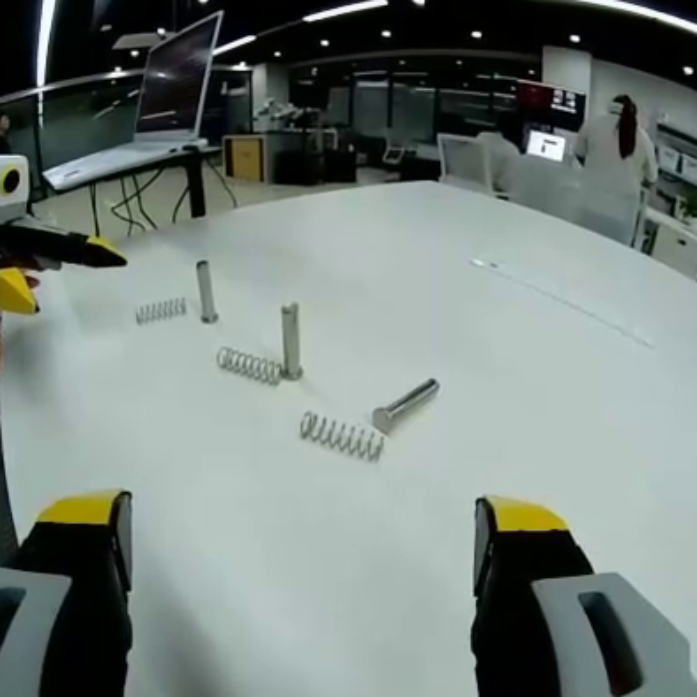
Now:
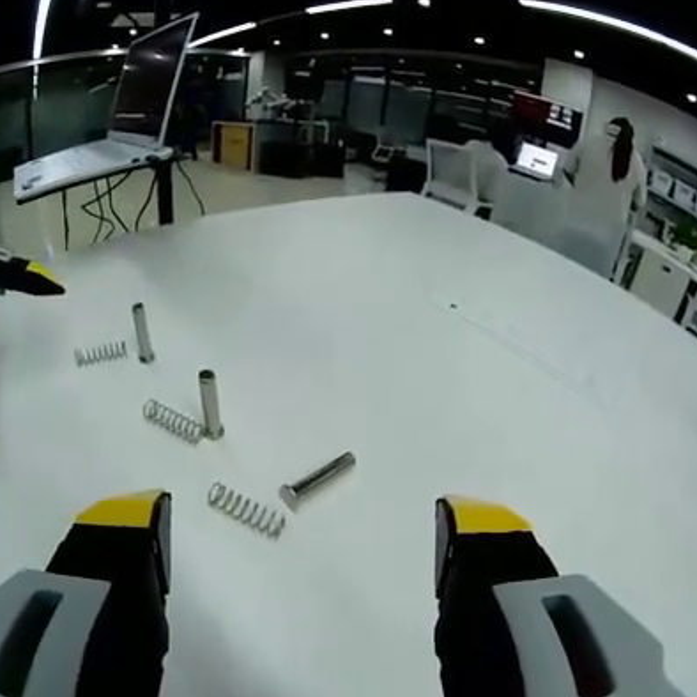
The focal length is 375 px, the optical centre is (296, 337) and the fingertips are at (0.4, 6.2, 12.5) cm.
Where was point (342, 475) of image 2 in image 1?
[428, 401]
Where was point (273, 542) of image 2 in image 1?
[373, 465]
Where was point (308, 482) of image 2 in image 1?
[399, 405]
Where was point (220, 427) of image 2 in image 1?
[299, 368]
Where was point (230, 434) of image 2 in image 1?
[308, 375]
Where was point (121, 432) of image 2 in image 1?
[192, 381]
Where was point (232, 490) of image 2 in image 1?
[325, 418]
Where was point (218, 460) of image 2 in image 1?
[302, 397]
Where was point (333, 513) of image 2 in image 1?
[427, 434]
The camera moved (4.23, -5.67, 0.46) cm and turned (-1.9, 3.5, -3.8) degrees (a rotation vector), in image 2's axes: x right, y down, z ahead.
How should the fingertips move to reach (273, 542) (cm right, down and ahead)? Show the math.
In image 1: (373, 465)
Lens distortion: too large to triangulate
Depth by eye ≈ 20.9 cm
Right of the camera ≈ -1.5 cm
Down from the camera ≈ 12.8 cm
From the fingertips = (right, down, depth) − fingertips = (-1.5, 12.8, 20.9) − (0.4, 6.2, 12.5) = (-1.9, 6.6, 8.4) cm
Would the fingertips close on that exact spot? no
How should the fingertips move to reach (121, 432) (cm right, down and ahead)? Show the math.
In image 1: (192, 381)
Lens distortion: too large to triangulate
Depth by eye ≈ 26.7 cm
Right of the camera ≈ -13.9 cm
Down from the camera ≈ 7.5 cm
From the fingertips = (right, down, depth) − fingertips = (-13.9, 7.5, 26.7) − (0.4, 6.2, 12.5) = (-14.3, 1.3, 14.2) cm
Would the fingertips close on that exact spot? no
